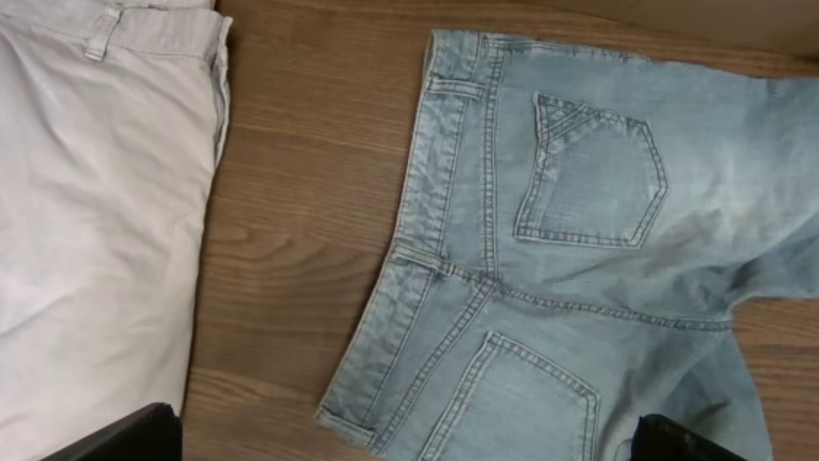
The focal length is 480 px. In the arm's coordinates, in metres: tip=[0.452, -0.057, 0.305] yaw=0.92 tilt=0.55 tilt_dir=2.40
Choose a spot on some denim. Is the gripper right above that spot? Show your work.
Denim: pixel (639, 190)
Going straight down, the gripper lands at: (387, 337)
Gap right in the image ≈ 0.222 m
Gap up in the image ≈ 0.131 m
Image right, in the arm's axes = (cos(yaw), sin(yaw)) = (cos(0.92), sin(0.92)) = (0.606, 0.796)
Image up, in the arm's axes = (-sin(yaw), cos(yaw)) = (-0.796, 0.606)
Move = gap right × image right + gap up × image up = 0.222 × (0.606, 0.796) + 0.131 × (-0.796, 0.606) = (0.030, 0.256) m
Goal = tip + move = (0.452, -0.057) + (0.030, 0.256) = (0.482, 0.199) m
Length of the move = √(0.030² + 0.256²) = 0.258 m
Lined up (within 0.02 m)? 0.258 ≥ 0.02, so no
